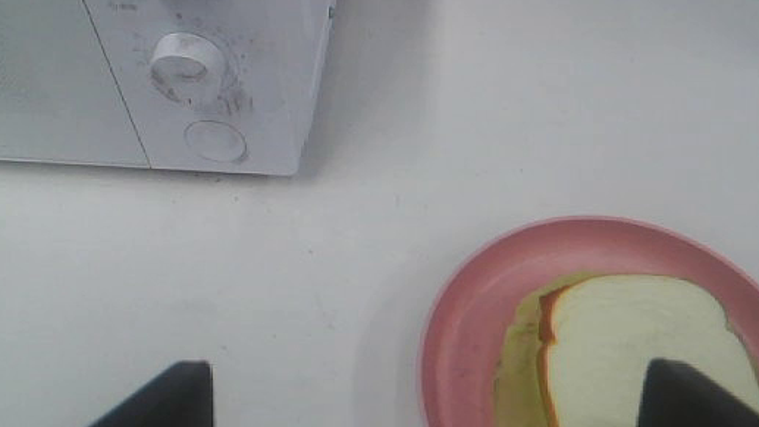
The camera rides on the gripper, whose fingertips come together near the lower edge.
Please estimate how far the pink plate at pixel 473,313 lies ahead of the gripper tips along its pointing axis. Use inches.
10.5 inches
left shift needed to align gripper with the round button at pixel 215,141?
yes
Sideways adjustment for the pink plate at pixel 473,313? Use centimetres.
right 3.1 centimetres
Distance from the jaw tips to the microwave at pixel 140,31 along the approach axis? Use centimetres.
28.7 centimetres
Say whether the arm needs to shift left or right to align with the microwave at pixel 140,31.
left
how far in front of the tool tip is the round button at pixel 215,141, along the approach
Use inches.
12.9 inches
